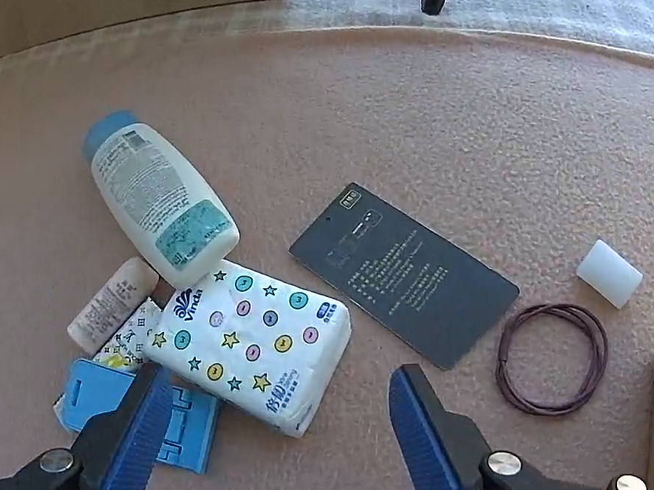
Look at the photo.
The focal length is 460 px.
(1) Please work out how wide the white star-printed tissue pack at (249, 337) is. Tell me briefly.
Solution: 52 millimetres, roughly.
